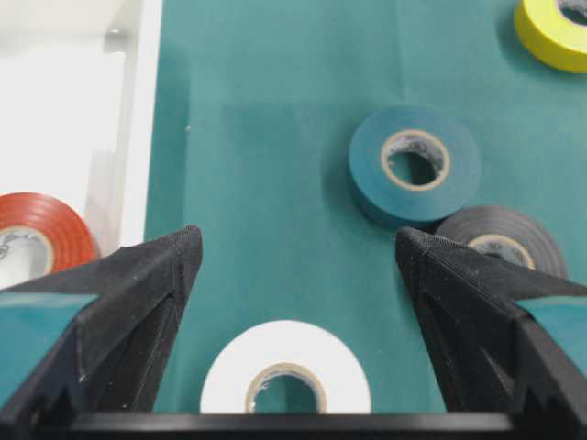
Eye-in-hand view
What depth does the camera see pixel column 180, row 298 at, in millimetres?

148 millimetres

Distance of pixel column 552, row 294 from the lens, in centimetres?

10.1 centimetres

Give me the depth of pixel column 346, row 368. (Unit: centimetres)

26.5 centimetres

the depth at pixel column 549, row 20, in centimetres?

35.7 centimetres

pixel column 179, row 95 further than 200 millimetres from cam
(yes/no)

yes

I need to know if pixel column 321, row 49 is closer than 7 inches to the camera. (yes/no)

no

